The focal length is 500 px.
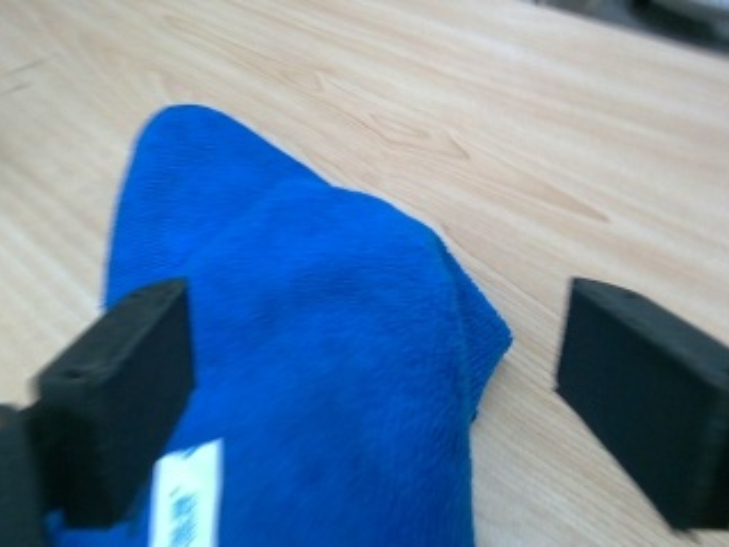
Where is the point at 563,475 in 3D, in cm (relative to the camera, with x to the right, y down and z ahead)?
(6.2, 6.3, 15.9)

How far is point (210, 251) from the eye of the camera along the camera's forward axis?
0.620ft

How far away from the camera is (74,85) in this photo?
0.291 m

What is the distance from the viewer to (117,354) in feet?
0.216

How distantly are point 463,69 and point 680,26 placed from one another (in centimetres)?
170.6

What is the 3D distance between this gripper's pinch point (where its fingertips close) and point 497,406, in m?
0.084

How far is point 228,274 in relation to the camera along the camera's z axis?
0.178 meters

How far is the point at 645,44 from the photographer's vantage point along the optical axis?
0.335m

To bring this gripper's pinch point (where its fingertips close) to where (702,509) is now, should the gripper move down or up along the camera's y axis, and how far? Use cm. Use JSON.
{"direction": "down", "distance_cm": 2.5}

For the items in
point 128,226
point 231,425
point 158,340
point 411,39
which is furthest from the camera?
point 411,39

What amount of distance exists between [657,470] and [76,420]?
0.081 m

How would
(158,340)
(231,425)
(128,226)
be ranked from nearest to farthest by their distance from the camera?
(158,340)
(231,425)
(128,226)

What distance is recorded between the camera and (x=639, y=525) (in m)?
0.151

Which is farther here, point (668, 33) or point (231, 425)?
point (668, 33)

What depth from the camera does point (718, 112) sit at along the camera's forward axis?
0.288 metres

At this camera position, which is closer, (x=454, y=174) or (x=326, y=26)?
(x=454, y=174)

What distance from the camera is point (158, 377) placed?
77mm

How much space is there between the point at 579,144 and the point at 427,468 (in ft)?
0.658

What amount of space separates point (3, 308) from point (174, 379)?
0.156 meters

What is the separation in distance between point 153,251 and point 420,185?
12.6 centimetres

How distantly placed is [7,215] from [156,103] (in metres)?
0.104

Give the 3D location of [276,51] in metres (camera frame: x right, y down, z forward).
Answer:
(-0.058, -0.146, 0.322)

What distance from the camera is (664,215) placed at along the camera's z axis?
234mm

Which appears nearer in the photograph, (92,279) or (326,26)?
(92,279)

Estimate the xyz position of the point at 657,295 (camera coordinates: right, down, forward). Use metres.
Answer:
(0.117, 0.009, 0.205)

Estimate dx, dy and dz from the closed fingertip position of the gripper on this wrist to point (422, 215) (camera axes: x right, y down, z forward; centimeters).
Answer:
(2.4, -3.3, 11.7)

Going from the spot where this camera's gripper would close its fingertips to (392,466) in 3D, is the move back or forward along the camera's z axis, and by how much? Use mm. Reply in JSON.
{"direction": "forward", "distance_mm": 25}
